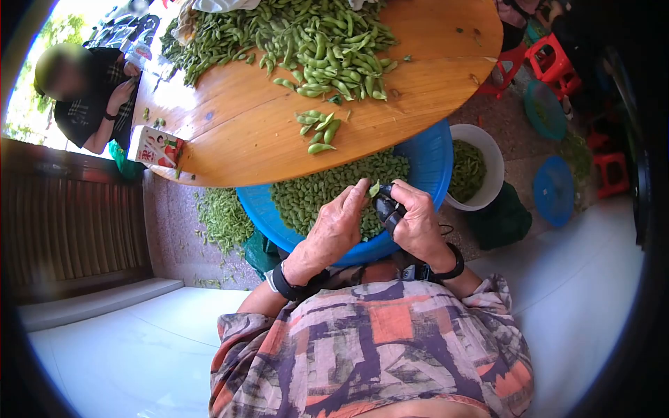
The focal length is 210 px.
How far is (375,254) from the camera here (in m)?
0.359

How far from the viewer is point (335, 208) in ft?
0.915

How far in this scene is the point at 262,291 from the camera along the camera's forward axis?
32.1 cm

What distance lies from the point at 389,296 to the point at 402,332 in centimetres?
5.7

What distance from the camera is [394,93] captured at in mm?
283

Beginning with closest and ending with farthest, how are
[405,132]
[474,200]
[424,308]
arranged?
[424,308] < [405,132] < [474,200]

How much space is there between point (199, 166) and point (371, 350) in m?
0.397

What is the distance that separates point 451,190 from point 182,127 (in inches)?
37.97

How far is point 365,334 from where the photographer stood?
22.1 centimetres

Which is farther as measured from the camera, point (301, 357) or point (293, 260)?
point (293, 260)

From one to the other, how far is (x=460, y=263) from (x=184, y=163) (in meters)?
0.515

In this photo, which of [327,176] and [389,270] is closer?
[389,270]

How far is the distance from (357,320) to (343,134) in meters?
0.258

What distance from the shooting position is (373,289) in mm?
280

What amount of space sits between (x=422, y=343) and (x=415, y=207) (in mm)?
171

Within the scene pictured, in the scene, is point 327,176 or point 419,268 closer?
point 419,268

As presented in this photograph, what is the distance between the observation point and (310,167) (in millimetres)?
306

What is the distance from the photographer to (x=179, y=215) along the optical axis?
1.260 m

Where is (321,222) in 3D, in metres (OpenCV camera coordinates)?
(-0.002, 0.034, 0.285)

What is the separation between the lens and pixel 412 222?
25.5cm

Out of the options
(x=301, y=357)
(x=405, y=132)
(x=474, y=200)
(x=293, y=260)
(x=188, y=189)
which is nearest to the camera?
(x=301, y=357)

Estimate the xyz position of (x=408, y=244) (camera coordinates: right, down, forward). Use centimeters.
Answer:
(10.9, 6.1, 25.6)

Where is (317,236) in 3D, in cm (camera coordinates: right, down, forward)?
(-0.8, 5.4, 28.9)
